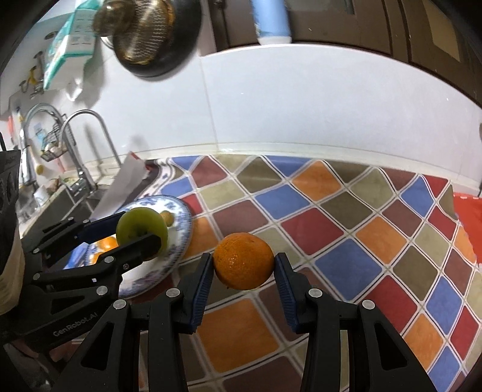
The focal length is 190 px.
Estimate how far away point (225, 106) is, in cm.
31.2
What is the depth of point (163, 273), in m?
0.206
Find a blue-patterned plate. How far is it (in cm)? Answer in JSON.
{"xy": [144, 276], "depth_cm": 20.7}
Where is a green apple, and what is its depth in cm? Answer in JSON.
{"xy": [138, 222], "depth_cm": 13.5}
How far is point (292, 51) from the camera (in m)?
0.210
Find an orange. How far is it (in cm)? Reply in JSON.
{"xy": [243, 257], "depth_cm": 10.8}
